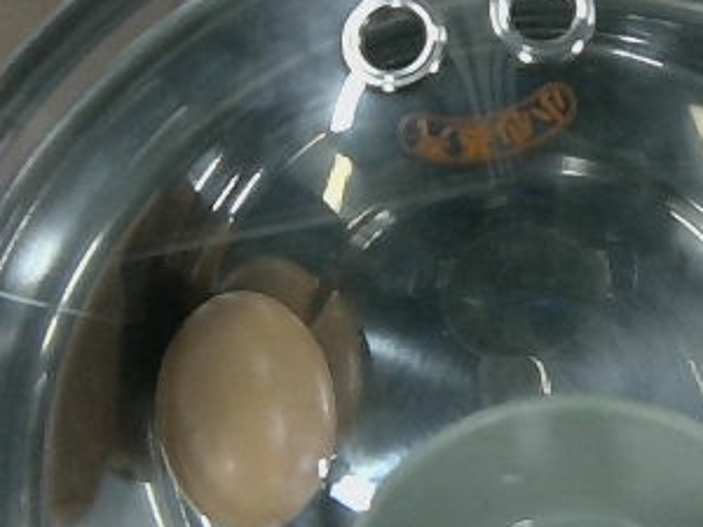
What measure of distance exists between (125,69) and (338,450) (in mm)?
120

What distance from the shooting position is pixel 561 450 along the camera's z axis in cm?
15.4

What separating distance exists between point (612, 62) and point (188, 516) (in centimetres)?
14.3

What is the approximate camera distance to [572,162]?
0.867ft

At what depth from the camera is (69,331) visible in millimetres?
215

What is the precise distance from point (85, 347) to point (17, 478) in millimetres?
27

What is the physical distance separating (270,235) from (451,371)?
0.060m

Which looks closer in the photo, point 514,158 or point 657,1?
point 657,1

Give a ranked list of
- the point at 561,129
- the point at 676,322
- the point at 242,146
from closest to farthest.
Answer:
the point at 242,146, the point at 561,129, the point at 676,322

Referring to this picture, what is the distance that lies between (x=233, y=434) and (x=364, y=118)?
7.9 cm

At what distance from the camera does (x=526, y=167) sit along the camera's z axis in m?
0.265

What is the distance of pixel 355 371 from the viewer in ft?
0.912

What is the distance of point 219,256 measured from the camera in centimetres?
25.8

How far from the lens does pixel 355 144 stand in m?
0.251

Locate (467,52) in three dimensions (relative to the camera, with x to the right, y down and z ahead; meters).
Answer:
(0.025, -0.045, 0.231)

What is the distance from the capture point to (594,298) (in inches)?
11.01

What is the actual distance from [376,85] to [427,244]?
0.055 m

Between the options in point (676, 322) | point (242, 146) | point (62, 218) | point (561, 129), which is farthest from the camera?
point (676, 322)

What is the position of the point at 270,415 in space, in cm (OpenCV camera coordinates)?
(-1.8, 3.5, 26.2)

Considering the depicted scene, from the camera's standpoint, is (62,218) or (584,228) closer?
(62,218)

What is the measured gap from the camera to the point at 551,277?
0.914 feet

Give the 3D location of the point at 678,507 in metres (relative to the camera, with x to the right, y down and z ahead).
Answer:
(0.045, 0.034, 0.149)

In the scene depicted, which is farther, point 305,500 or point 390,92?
point 305,500
